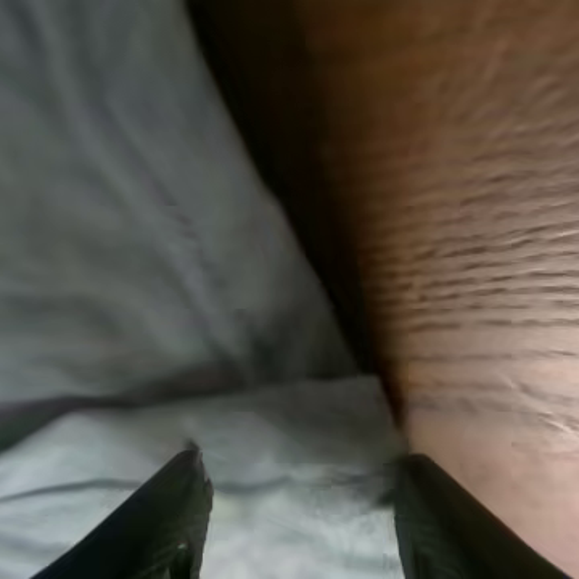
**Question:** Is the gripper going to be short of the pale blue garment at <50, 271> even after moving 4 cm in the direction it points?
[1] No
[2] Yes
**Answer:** 1

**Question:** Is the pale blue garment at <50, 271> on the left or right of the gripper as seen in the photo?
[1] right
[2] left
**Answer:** 2

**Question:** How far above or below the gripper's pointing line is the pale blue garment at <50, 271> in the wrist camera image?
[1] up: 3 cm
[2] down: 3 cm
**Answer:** 1

